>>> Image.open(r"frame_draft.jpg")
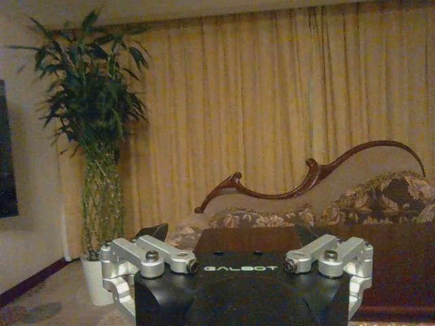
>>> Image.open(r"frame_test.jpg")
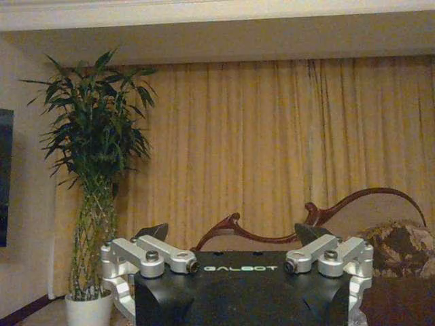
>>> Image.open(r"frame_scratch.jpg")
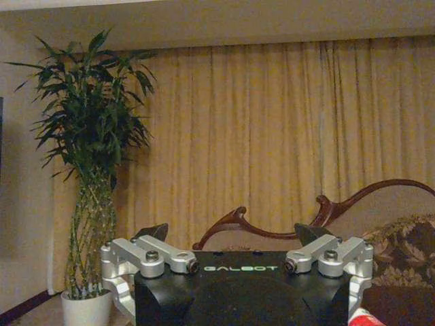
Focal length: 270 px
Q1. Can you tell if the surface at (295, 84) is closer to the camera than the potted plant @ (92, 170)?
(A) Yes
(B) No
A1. (B)

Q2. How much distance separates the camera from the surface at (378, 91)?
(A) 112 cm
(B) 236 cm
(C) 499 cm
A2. (B)

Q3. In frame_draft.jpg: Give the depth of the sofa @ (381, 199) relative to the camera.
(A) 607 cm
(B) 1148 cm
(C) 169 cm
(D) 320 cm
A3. (C)

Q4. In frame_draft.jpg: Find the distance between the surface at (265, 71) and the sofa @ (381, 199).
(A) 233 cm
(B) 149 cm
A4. (B)

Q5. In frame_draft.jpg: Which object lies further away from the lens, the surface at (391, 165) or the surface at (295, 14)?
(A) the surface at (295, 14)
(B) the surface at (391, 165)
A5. (A)

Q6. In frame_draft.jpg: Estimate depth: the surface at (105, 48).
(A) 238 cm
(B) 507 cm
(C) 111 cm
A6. (A)

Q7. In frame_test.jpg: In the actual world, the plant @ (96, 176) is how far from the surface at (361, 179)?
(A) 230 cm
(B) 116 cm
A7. (A)

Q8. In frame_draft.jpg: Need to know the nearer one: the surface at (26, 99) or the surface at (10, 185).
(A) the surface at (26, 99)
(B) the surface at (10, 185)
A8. (B)

